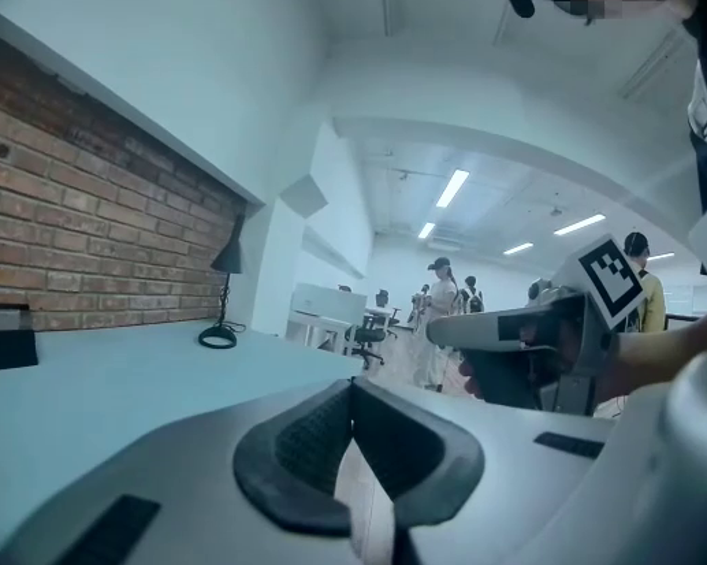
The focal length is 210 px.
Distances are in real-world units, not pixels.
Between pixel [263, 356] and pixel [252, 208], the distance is 83.4 cm.
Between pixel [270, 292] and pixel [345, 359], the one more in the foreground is pixel [345, 359].
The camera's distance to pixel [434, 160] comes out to 270.9 cm.
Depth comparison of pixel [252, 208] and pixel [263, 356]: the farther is pixel [252, 208].
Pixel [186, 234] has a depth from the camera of 74.7 cm.
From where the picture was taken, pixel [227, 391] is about 42.8 cm away.
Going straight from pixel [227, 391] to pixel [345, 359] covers 53.0 cm.
